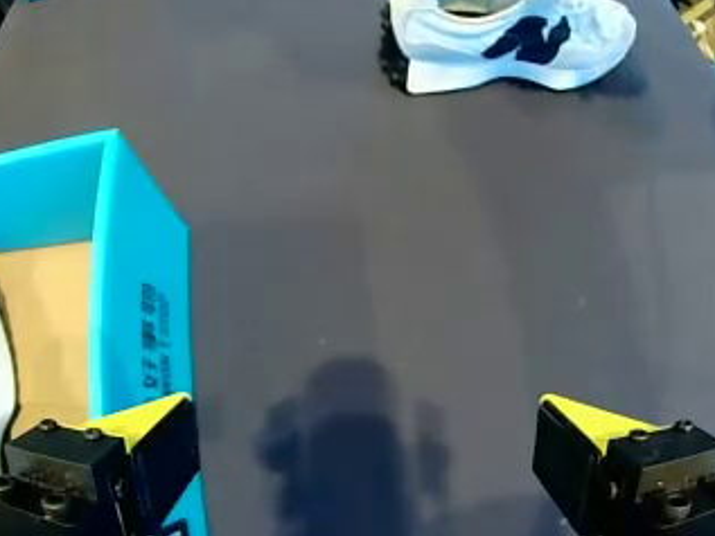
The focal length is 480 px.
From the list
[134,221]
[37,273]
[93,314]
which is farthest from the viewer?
[37,273]

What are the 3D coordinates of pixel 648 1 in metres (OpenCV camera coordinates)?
(0.412, -0.367, 0.502)

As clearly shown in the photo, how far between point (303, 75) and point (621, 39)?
1.097 ft

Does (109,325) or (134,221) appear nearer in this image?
(109,325)

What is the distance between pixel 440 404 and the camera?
1.122ft

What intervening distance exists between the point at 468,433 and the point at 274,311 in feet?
0.569

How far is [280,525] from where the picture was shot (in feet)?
1.020

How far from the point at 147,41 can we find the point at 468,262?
1.379 feet

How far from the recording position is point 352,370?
0.350m

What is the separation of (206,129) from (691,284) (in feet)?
1.582

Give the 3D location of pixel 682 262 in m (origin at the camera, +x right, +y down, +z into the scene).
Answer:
(0.307, 0.002, 0.378)

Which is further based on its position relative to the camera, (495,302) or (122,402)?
(495,302)

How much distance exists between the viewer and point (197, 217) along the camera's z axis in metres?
0.388

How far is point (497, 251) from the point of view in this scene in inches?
14.99

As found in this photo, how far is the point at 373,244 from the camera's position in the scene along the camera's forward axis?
1.254ft

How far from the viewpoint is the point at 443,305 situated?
0.366 metres

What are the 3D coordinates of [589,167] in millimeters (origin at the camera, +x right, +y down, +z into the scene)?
(221, -92, 408)

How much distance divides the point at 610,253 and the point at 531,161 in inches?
4.40

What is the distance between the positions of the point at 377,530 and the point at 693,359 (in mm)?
306

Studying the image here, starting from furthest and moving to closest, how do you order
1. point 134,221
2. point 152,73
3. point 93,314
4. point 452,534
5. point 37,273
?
point 152,73 → point 37,273 → point 452,534 → point 134,221 → point 93,314

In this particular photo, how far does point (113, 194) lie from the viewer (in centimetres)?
24.2

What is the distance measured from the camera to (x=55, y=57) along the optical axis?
1.504 ft

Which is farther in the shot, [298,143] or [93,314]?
[298,143]
